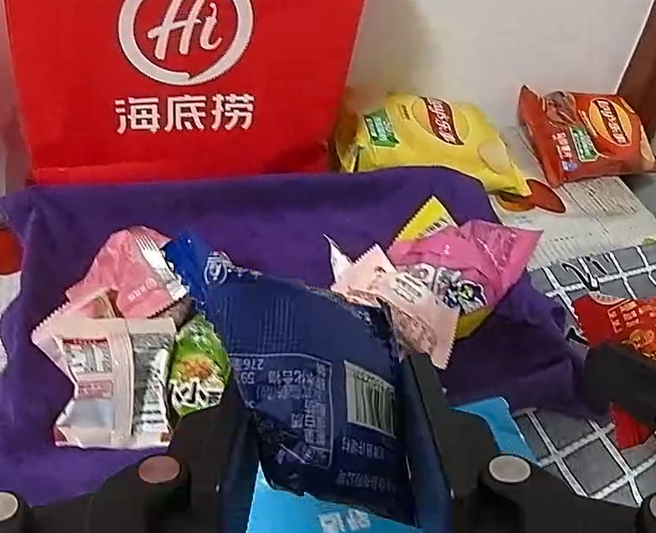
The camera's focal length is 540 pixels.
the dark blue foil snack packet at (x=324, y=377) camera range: 0.097m
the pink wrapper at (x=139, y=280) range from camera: 0.302m
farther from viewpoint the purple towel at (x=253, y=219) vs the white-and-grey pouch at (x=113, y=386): the purple towel
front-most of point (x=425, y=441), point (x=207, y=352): point (x=425, y=441)
